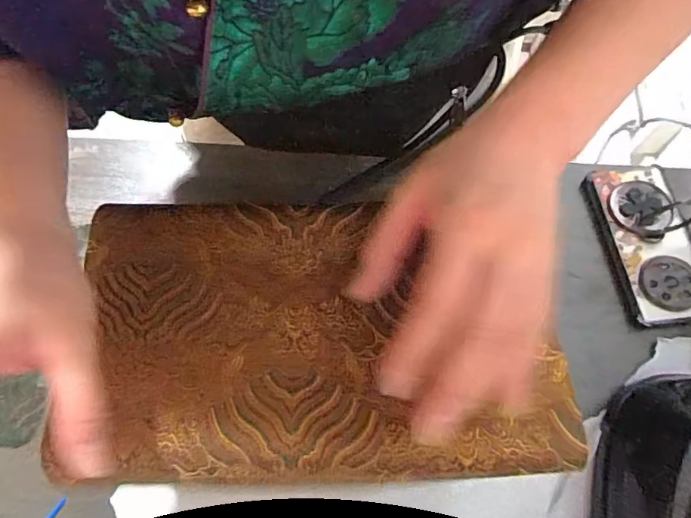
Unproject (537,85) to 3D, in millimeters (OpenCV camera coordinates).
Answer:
(95, -86, 246)

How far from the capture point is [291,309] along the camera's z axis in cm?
29.0

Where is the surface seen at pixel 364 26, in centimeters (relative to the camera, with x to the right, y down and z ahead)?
(0.8, -10.1, 21.1)

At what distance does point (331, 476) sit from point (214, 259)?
0.147 metres

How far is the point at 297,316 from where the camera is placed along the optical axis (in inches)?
11.36

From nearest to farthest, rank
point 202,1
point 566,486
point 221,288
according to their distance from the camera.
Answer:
point 202,1
point 221,288
point 566,486

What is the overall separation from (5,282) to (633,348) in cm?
49.2

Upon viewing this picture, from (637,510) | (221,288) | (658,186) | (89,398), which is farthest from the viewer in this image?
(658,186)

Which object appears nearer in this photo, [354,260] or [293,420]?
[293,420]

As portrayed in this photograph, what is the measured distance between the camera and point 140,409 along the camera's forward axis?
26.7 centimetres

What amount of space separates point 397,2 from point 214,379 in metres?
0.215

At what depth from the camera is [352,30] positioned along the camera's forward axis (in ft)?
0.693

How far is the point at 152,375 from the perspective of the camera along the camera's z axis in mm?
275

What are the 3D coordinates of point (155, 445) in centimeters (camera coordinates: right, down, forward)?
(-10.6, 10.4, 26.2)

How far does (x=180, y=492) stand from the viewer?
414 millimetres

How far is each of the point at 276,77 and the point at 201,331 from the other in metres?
0.152

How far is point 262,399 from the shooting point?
270 millimetres

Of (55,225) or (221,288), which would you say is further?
(221,288)

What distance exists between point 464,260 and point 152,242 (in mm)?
203

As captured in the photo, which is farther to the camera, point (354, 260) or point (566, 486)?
point (566, 486)

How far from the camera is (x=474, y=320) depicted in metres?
0.209

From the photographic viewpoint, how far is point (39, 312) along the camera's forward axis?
8.22 inches

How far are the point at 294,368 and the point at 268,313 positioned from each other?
3.7cm
